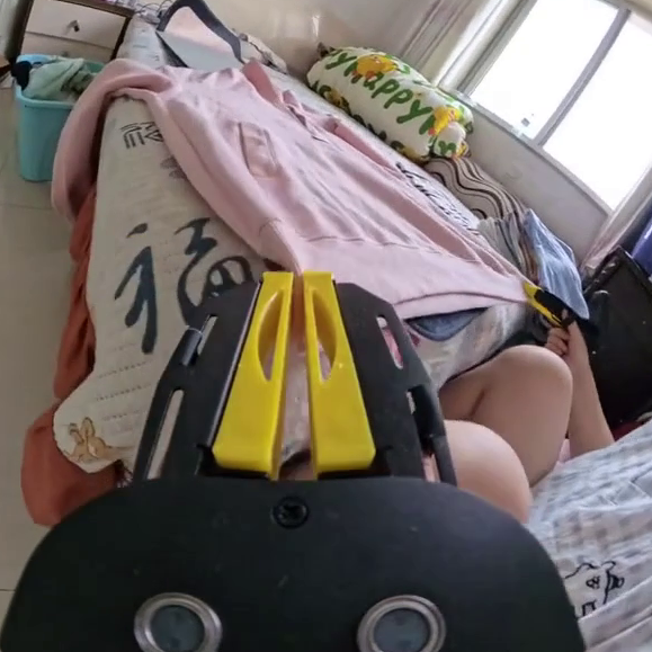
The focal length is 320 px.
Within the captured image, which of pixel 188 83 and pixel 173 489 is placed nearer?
pixel 173 489

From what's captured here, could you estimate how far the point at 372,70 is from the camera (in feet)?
4.62

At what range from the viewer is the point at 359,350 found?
0.297ft

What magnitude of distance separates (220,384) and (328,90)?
80.11 inches

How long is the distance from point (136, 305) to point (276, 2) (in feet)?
7.82

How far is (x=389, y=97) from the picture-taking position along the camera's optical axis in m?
1.40

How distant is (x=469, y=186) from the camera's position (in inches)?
57.84

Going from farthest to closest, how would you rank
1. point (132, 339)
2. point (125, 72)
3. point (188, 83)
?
point (188, 83) > point (125, 72) > point (132, 339)

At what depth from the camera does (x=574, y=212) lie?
1.39 m

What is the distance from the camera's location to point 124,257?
0.602 feet

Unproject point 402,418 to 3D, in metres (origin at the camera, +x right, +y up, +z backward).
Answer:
(0.018, -0.022, -0.075)

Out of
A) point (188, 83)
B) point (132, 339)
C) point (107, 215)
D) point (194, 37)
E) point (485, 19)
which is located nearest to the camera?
point (132, 339)

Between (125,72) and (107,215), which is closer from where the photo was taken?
(107,215)

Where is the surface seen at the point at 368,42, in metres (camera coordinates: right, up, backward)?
(0.399, 2.223, -1.847)

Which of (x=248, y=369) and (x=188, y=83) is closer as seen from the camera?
(x=248, y=369)

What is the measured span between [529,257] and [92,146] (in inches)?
44.51

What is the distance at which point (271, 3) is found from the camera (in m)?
1.32

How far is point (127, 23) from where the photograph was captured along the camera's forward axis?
0.81 m

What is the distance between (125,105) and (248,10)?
1.96m

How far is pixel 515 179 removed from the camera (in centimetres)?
156.9

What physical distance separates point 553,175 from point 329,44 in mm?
1816

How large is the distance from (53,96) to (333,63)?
1.60 m

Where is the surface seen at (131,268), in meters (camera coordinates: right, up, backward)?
(-0.126, 0.033, -0.178)
